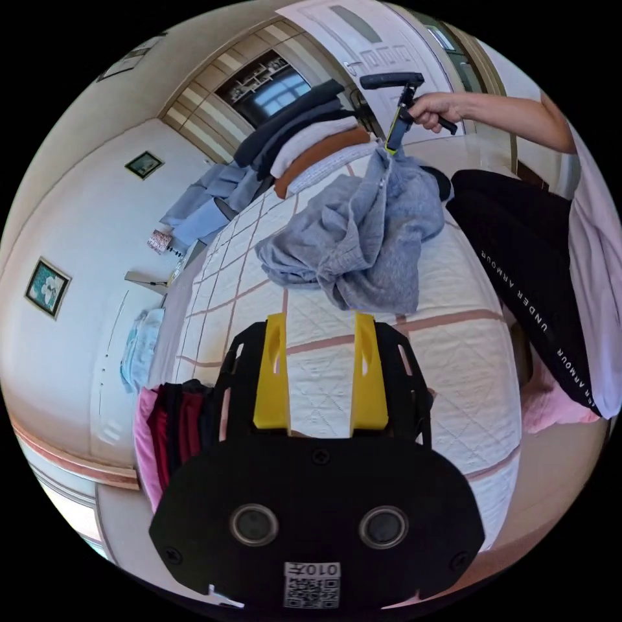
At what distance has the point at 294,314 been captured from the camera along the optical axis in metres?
0.35

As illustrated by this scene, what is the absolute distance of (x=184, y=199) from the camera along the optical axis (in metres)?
1.95

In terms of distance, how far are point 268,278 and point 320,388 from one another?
285 millimetres

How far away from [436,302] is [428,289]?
0.079 ft

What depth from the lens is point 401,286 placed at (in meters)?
0.23

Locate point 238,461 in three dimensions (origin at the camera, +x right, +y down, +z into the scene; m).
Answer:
(-0.023, 0.045, 0.043)

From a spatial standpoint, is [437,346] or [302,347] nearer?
[437,346]

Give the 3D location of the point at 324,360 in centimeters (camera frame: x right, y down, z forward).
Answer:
(1.9, 6.7, 27.5)

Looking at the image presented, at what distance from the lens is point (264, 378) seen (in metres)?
0.08

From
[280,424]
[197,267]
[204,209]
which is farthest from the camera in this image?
[204,209]

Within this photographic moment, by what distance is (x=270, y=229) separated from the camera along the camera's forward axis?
0.58 m

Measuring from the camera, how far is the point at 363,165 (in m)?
0.43

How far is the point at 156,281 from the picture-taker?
1770 mm

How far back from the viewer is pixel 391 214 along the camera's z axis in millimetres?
240

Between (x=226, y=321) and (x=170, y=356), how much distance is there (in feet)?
2.00

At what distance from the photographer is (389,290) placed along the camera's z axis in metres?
0.24

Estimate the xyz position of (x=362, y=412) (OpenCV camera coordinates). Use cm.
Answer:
(2.0, 3.8, 6.5)

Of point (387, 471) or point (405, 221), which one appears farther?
point (405, 221)

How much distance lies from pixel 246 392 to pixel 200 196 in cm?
322.6

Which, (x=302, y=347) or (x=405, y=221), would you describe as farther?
(x=302, y=347)

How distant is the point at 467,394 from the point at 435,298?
0.13 m

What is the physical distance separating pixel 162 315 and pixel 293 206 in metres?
1.55

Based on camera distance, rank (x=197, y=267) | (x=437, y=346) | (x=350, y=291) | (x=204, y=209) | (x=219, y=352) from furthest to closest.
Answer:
(x=204, y=209) → (x=197, y=267) → (x=219, y=352) → (x=350, y=291) → (x=437, y=346)
